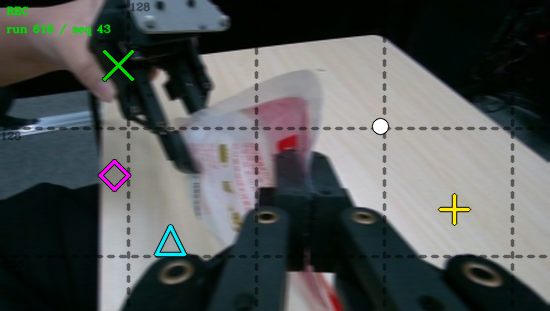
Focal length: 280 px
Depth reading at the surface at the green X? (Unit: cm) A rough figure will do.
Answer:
21
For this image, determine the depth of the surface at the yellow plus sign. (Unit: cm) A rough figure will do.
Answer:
35
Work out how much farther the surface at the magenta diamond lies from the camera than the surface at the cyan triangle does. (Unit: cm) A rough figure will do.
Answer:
5
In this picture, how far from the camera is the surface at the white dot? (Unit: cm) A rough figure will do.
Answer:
44
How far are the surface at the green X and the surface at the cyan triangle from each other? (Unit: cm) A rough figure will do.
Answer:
18
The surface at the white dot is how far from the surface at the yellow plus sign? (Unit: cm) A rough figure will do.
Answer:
16
